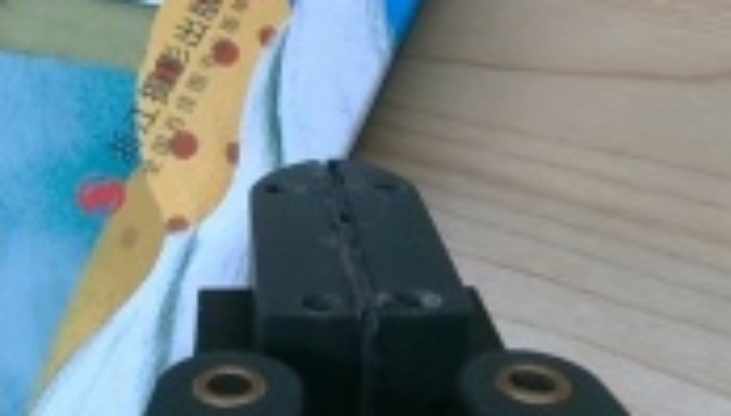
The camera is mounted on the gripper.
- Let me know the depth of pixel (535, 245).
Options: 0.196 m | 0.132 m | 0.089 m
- 0.132 m
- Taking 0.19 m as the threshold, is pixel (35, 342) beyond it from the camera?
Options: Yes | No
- No
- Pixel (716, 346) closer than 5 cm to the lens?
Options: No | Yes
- No
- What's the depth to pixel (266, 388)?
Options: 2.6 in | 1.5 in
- 2.6 in
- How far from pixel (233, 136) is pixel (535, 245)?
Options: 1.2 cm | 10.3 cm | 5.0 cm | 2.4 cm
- 5.0 cm
